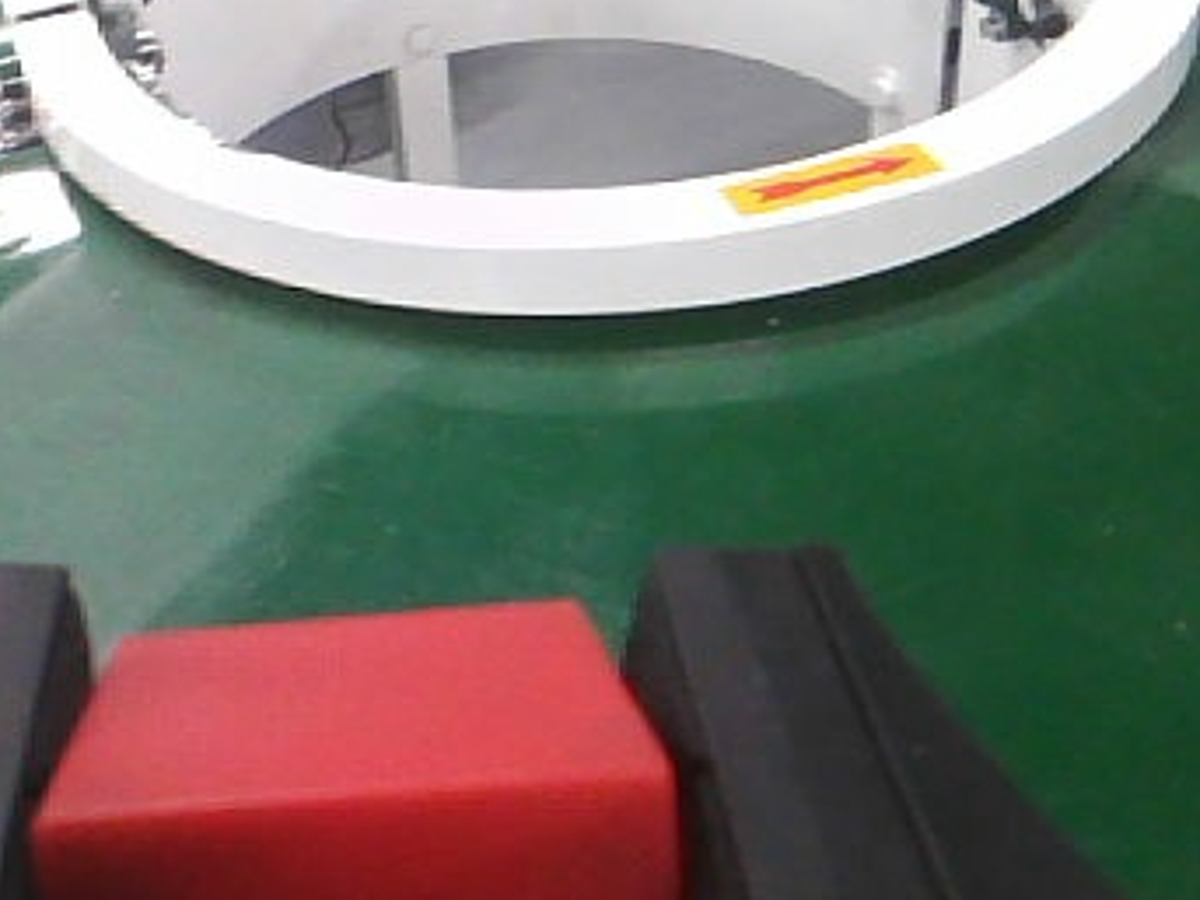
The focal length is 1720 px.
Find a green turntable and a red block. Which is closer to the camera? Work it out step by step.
Green turntable: pixel (1033, 523), depth: about 55.1 cm
Red block: pixel (351, 891), depth: about 9.8 cm
Comparison: 9.8 < 55.1
Answer: red block
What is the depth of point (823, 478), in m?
0.578
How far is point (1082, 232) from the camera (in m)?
0.673
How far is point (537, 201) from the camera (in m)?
0.644
